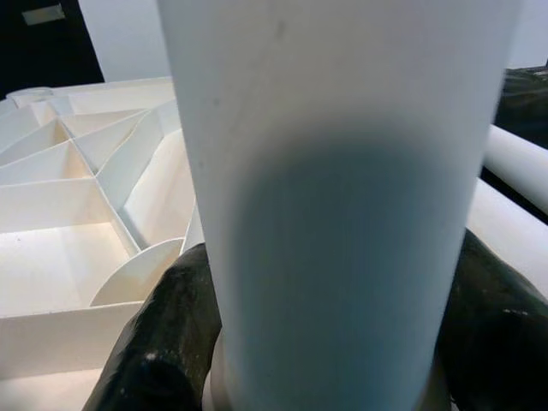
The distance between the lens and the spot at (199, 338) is 6.2 centimetres.
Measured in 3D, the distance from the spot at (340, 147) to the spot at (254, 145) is 1.3 centimetres.
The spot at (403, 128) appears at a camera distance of 4.8 centimetres.
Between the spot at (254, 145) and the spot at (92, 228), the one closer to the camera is the spot at (254, 145).
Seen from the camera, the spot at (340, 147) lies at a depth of 4.9 centimetres.
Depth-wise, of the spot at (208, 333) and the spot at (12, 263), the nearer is the spot at (208, 333).
